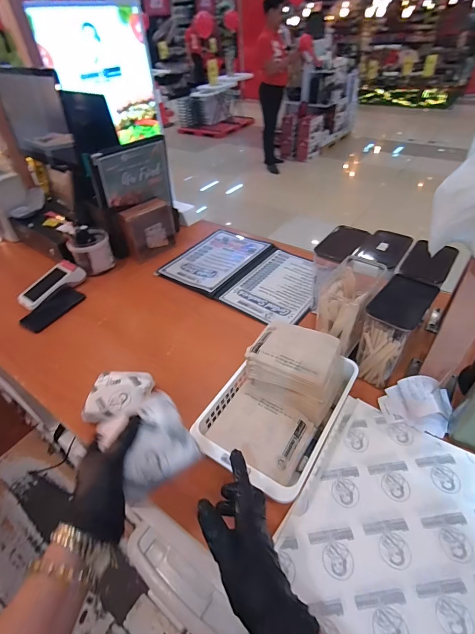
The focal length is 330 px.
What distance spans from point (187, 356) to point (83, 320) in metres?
0.33

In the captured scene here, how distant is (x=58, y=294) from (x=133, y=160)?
0.43m

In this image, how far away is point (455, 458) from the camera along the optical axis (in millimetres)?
552

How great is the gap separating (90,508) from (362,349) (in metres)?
0.52

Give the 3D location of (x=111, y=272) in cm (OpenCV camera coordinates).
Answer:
(-39.0, -13.9, 102.5)

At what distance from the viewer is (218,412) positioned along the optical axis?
607mm

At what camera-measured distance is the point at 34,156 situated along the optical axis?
1.84 metres

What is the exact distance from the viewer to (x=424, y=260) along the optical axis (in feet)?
2.22

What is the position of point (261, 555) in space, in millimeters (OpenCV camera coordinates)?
(24, 236, 328)

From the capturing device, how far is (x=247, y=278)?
950 millimetres

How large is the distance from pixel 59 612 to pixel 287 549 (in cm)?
29.0

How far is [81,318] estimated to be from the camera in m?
0.88

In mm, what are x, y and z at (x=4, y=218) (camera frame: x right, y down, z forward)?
(-805, -340, 1140)

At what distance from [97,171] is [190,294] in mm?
412

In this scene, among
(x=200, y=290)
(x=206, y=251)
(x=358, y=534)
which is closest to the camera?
(x=358, y=534)

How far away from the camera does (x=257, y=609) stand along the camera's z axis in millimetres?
289

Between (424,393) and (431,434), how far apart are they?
0.232 ft

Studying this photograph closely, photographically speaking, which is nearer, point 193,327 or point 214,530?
point 214,530

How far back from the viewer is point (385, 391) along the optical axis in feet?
2.11

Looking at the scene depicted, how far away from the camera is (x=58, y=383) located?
0.75 metres

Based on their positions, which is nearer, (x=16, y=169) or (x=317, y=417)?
(x=317, y=417)

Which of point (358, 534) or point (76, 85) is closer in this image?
point (358, 534)

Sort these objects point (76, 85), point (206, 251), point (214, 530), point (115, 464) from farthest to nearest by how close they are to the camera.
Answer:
point (76, 85)
point (206, 251)
point (115, 464)
point (214, 530)
